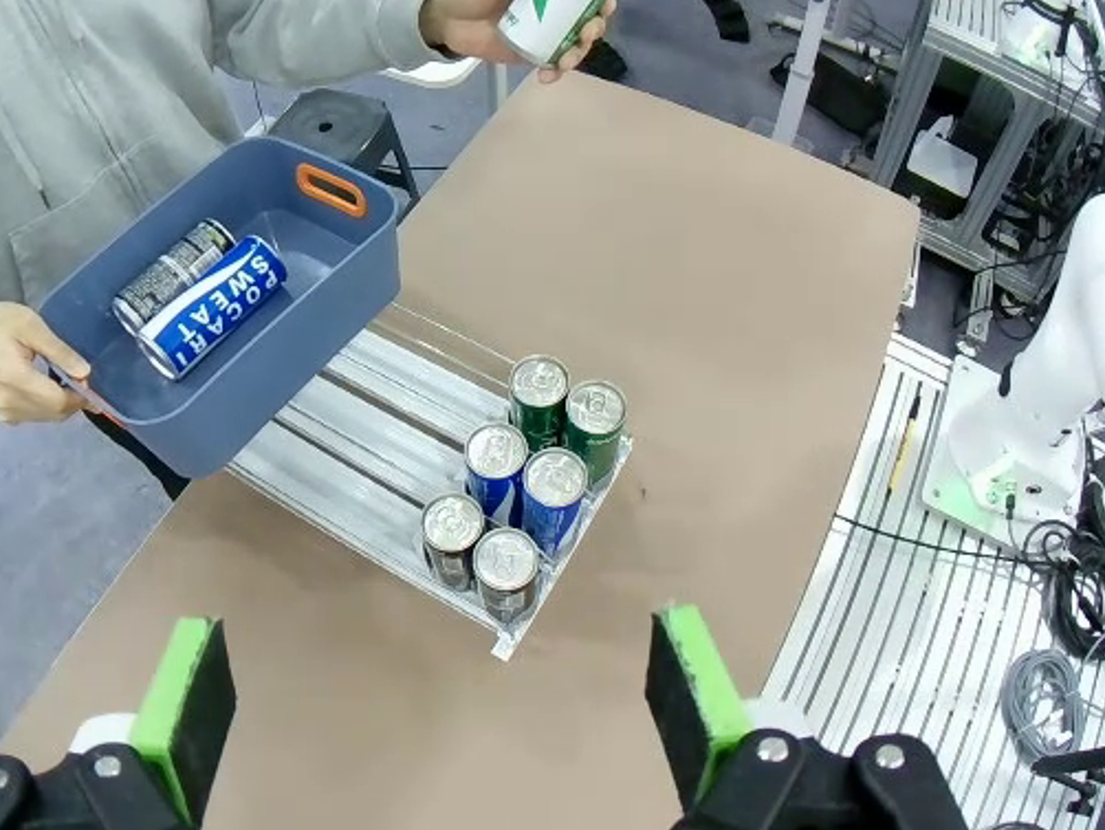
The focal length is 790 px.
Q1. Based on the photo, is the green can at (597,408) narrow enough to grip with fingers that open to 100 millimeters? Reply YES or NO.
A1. YES

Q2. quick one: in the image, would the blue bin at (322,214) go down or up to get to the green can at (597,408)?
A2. down

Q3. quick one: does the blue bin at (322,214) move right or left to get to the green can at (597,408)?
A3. right

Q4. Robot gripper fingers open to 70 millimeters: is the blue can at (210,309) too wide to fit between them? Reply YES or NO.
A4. NO

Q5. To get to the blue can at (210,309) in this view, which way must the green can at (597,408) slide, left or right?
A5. left

